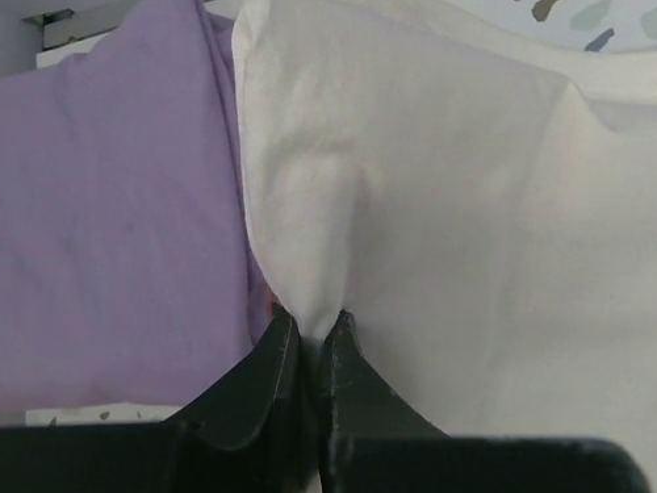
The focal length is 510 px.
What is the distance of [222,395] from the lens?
85 millimetres

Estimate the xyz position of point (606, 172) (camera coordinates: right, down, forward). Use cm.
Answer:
(10.9, -2.9, 19.5)

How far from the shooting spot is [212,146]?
0.906ft

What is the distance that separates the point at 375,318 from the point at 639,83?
0.559ft

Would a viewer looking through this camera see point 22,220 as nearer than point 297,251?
No

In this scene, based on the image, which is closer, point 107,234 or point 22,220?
point 107,234

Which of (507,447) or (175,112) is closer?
(507,447)

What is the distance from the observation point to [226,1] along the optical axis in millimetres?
363

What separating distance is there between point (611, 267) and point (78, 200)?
31.1cm

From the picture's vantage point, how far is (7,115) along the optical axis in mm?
371

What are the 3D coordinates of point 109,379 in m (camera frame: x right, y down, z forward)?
(-0.129, 0.078, 0.307)

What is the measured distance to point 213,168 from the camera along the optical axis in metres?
0.28

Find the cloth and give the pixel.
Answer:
(468, 217)

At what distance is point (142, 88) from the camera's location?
0.987ft

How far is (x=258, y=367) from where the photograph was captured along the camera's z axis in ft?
0.32

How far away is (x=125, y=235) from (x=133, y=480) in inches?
11.93

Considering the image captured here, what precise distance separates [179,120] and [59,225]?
0.12 metres

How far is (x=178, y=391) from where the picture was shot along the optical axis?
0.29m

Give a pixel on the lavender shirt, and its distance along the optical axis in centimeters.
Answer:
(99, 230), 32.5 centimeters
